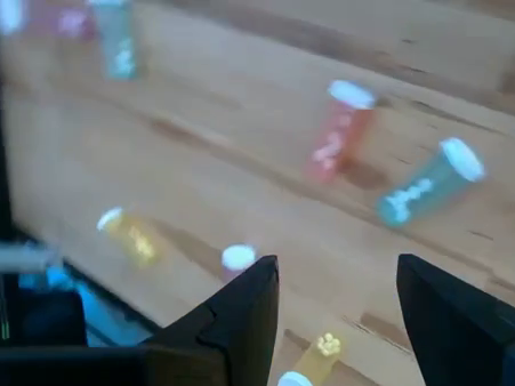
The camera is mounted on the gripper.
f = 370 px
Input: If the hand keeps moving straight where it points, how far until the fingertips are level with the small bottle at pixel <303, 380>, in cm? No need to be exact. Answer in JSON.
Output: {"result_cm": 10}
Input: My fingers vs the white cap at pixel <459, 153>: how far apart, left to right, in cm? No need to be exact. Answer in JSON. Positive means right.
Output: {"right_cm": 8}
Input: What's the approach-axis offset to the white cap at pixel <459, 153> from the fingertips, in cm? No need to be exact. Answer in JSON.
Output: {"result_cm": 11}
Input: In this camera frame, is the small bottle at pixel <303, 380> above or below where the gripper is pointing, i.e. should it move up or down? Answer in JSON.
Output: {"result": "down"}
